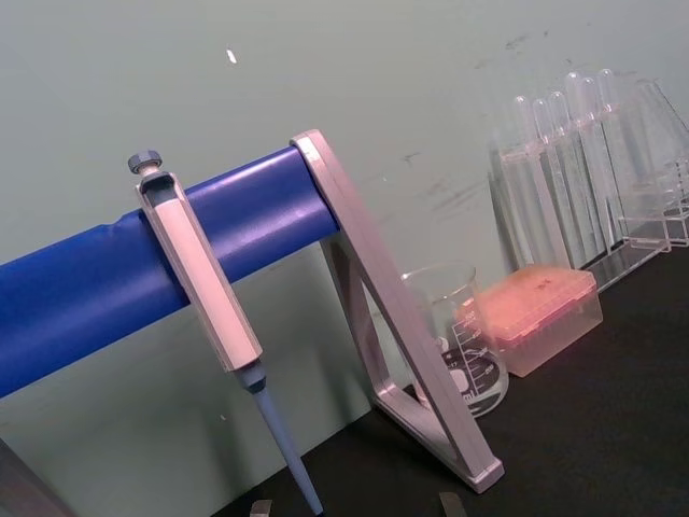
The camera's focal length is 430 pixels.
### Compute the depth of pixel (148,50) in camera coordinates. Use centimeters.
Around 38.4 cm.

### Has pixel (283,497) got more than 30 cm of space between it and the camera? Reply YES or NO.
YES

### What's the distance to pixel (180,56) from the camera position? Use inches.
15.4 in or so.

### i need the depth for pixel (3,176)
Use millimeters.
Roughly 358 mm.

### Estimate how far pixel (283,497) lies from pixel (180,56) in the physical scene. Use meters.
Straight line: 0.423 m.

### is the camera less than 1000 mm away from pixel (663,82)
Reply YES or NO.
YES

